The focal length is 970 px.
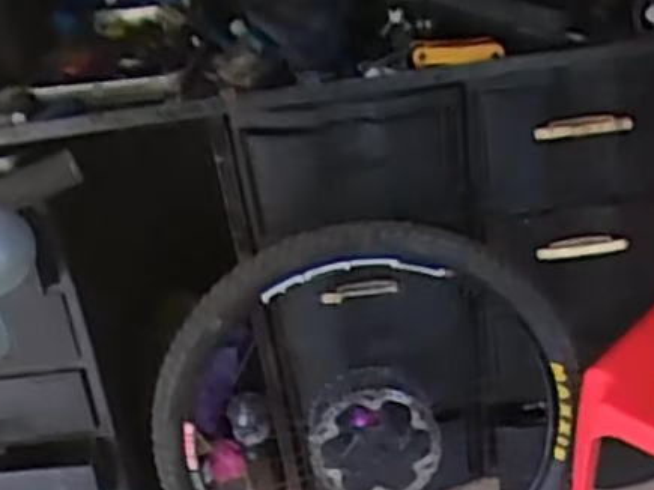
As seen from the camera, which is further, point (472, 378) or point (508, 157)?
point (472, 378)

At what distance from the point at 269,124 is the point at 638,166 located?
0.553 meters

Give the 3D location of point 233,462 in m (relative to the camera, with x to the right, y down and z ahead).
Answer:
(-0.181, 0.422, 1.869)

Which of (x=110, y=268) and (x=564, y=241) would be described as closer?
(x=564, y=241)

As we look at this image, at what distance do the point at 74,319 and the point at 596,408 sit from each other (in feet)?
2.707

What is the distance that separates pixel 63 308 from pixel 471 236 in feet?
2.124

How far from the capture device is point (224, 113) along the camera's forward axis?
53.04 inches

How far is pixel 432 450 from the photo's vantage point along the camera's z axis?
1.478 metres

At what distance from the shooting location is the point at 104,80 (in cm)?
138.0

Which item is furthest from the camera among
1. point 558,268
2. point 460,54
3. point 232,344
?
point 232,344

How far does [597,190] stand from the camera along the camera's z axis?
1.450 metres

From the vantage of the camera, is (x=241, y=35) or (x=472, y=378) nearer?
(x=241, y=35)

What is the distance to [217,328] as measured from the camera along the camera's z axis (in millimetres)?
1445

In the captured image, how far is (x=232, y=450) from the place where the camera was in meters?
1.832

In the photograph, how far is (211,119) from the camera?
1.364 m

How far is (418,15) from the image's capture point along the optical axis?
4.559ft

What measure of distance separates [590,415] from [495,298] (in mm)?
235

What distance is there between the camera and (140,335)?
1766 mm

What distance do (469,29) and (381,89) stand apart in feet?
0.496

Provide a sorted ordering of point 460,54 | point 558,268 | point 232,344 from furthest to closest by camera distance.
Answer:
point 232,344
point 558,268
point 460,54

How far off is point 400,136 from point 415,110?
0.048 meters

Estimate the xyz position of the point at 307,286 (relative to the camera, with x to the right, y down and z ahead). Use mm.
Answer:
(-29, 62, 1440)

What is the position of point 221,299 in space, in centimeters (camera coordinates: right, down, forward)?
(-15.3, 8.0, 141.5)
